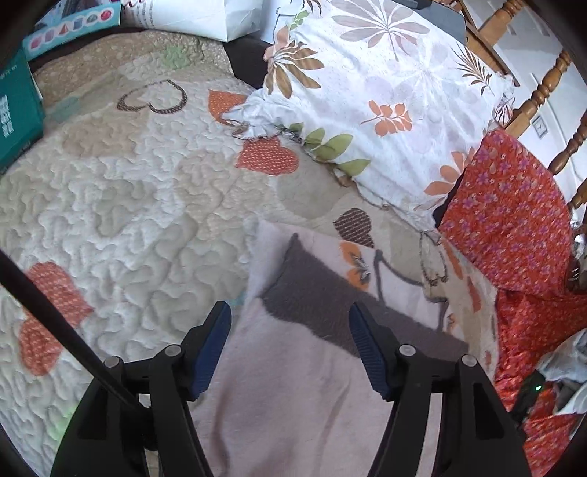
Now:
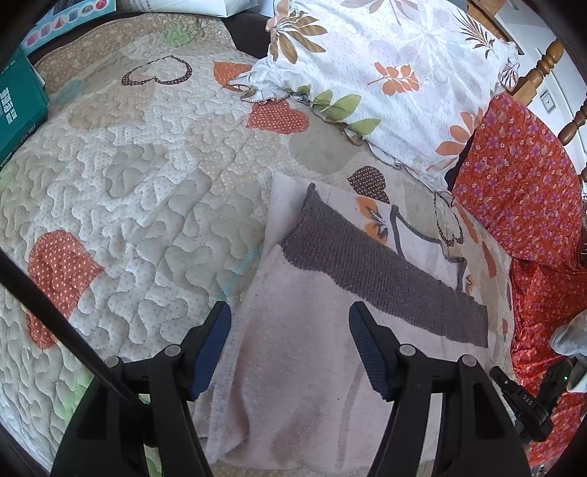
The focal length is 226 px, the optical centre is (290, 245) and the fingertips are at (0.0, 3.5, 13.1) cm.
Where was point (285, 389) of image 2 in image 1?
[261, 431]
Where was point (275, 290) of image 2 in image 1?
[254, 342]
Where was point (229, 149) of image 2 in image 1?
[217, 191]
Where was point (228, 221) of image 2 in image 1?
[212, 267]
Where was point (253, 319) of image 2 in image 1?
[232, 369]
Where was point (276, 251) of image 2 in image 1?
[256, 305]
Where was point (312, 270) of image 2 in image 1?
[290, 322]
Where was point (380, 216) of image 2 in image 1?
[363, 262]
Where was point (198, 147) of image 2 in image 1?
[186, 189]
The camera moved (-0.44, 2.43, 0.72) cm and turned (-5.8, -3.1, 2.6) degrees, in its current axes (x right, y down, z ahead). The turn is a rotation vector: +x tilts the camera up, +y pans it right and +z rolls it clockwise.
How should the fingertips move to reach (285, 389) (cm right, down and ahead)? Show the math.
Match in image 1: (261, 431)
Lens distortion: too large to triangulate
Depth by eye ≈ 13.1 cm
Right of the camera ≈ -0.3 cm
Down from the camera ≈ 9.7 cm
From the fingertips = (right, down, depth) - fingertips = (-0.3, 9.7, 13.1) - (0.0, 3.5, 13.1) = (-0.3, 6.2, 0.0) cm
Between the fingers? no
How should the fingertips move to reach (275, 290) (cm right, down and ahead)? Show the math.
Match in image 1: (254, 342)
Lens distortion: too large to triangulate
Depth by eye ≈ 15.9 cm
Right of the camera = (x - centre x) × depth / focal length = (275 - 290) × 15.9 / 226 = -1.1 cm
Down from the camera = (y - centre y) × depth / focal length = (290 - 245) × 15.9 / 226 = 3.2 cm
From the fingertips = (right, down, depth) - fingertips = (-1.1, 3.2, 15.9) - (0.0, 3.5, 13.1) = (-1.1, -0.3, 2.8) cm
Between the fingers? no
